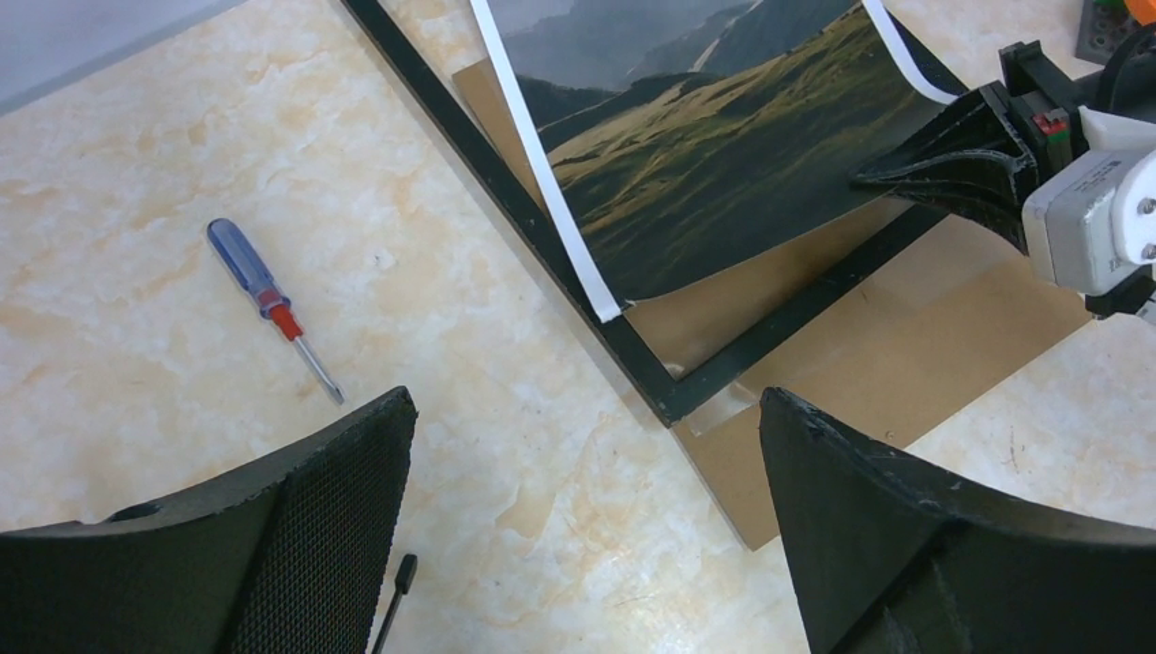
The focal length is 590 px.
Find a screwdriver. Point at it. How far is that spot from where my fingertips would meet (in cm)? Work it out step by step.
Where the fingertips would meet: at (587, 403), depth ~ 14.9 cm
Screwdriver: at (239, 255), depth ~ 40.0 cm
Ahead = object depth - fingertip depth = 40.0 - 14.9 = 25.1 cm
Right of the fingertips ~ -23.9 cm
Down from the fingertips ~ -6.8 cm
Straight-line distance = sqrt(ahead**2 + right**2 + down**2) = sqrt(25.1**2 + (-23.9)**2 + (-6.8)**2) = 35.3 cm
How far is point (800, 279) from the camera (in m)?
0.42
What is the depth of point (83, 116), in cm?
44.2
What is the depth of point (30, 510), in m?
0.37
